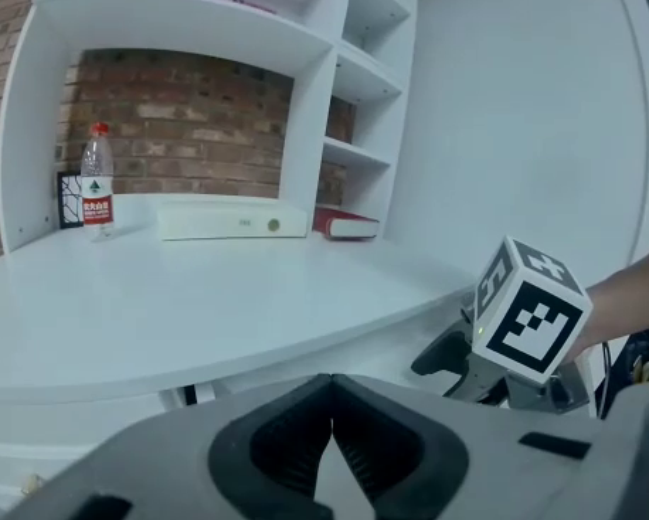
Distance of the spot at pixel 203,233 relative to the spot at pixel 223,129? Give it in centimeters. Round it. Around 44 centimeters, point to point.
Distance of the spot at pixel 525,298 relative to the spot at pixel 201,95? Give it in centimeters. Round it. Around 86 centimeters, point to point.
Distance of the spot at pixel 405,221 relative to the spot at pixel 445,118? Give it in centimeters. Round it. Around 52 centimeters, point to point.
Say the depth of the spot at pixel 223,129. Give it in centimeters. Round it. Roughly 61 centimeters.
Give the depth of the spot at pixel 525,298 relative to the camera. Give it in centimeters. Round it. 10 centimeters.
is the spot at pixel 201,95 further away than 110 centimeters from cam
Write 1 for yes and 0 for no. 0
